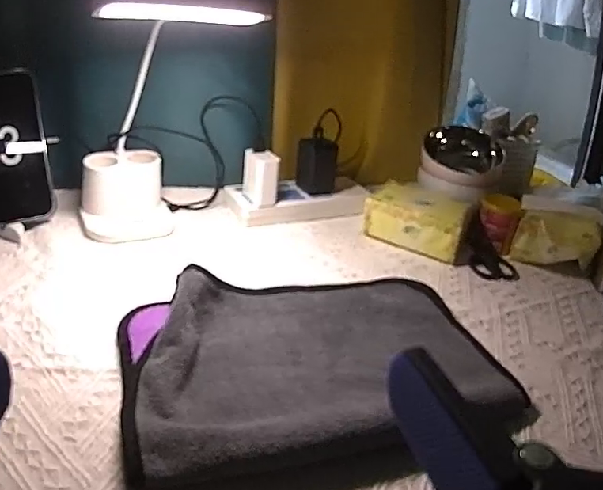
Point column 543, row 102 lies at roughly two hundred thirty-nine centimetres from the camera.
Point column 384, row 101 is at a depth of sixty-four centimetres.
The photo places point column 176, row 245 at a depth of fifty-one centimetres.
Comparing how far point column 495, row 227 and point column 40, row 149 are from the camera, the farther is point column 495, row 227.
